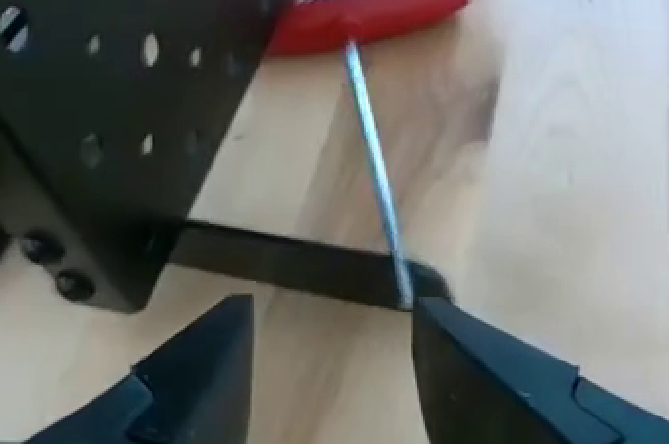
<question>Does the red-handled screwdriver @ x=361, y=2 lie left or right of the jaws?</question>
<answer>right</answer>
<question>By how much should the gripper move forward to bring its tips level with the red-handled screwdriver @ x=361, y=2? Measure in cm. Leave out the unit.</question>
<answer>11.4</answer>
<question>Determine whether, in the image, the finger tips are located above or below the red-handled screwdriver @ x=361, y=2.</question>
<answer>below</answer>
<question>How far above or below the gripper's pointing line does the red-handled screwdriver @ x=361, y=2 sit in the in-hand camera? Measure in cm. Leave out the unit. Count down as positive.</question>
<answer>-5.1</answer>
